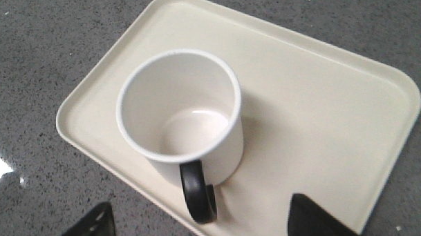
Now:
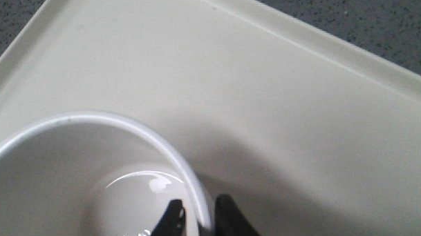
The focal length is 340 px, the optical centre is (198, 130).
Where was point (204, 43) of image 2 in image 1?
[229, 44]
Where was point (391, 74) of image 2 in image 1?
[337, 54]
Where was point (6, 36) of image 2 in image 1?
[104, 45]
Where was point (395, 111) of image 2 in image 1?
[341, 74]
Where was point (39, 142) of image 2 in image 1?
[156, 67]
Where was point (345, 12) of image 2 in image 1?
[311, 26]
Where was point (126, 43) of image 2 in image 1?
[181, 46]
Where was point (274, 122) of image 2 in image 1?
[271, 83]
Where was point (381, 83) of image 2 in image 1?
[332, 60]
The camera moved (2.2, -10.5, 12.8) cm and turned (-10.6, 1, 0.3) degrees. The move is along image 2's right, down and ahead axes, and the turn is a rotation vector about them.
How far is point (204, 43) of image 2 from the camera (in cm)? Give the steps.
Match in image 1: (229, 44)
Lens distortion: small
Corrected for the turn = (229, 44) rotated by (10.6, -1, -0.3) degrees = (224, -27)
Shift in y = -27 − 43 = -70 px
Pixels from centre = -27 − 130 = -157 px
Depth = (focal length × move down − pixels from centre × move ahead) / shift = (340 × (-10.5) − (-157) × 12.8) / (-70) = (-3570 − (-2009.6)) / (-70) = -1560.4 / (-70) = 22.3 cm
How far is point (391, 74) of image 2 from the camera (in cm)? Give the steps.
Match in image 1: (337, 54)
Lens distortion: small
Corrected for the turn = (337, 54) rotated by (10.6, -1, -0.3) degrees = (338, -16)
Shift in y = -16 − 74 = -90 px
Pixels from centre = -16 − 130 = -146 px
Depth = (focal length × move down − pixels from centre × move ahead) / shift = (340 × (-10.5) − (-146) × 12.8) / (-90) = (-3570 − (-1868.8)) / (-90) = -1701.2 / (-90) = 18.9 cm
